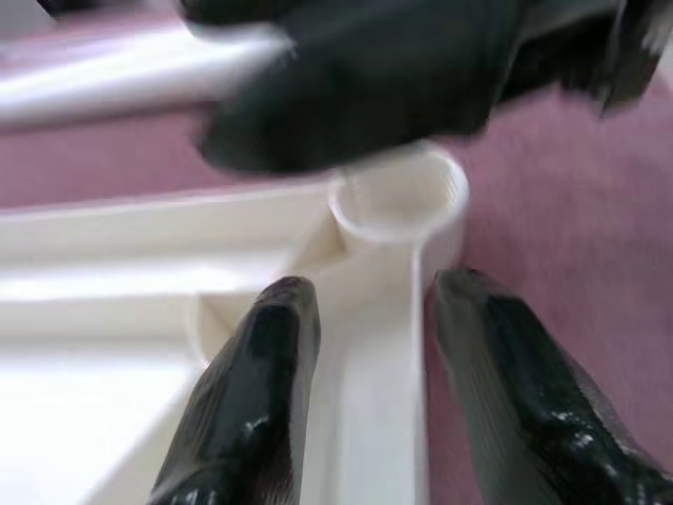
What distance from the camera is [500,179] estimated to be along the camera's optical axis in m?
0.212

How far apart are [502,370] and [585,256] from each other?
0.135 m

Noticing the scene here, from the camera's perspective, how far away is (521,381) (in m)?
0.061

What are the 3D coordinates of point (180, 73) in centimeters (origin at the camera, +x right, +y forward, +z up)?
(-12.6, 33.3, 13.8)

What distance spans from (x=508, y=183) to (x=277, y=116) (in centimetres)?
15.9

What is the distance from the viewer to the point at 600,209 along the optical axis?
0.188m

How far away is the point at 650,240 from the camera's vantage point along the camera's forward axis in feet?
0.566

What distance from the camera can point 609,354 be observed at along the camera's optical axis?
148mm

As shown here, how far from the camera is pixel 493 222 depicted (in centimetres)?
19.6

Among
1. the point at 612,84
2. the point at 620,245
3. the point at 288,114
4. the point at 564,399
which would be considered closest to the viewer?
the point at 564,399

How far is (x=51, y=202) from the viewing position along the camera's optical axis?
0.302 meters

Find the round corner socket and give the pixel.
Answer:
(406, 200)

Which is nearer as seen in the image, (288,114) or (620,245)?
(288,114)

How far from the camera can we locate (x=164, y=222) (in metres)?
0.218

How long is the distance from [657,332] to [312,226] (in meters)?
0.132

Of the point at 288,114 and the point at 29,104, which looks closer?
the point at 288,114

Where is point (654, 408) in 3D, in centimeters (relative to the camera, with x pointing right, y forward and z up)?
(9.8, 13.4, -5.0)

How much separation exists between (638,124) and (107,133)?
36.3 centimetres
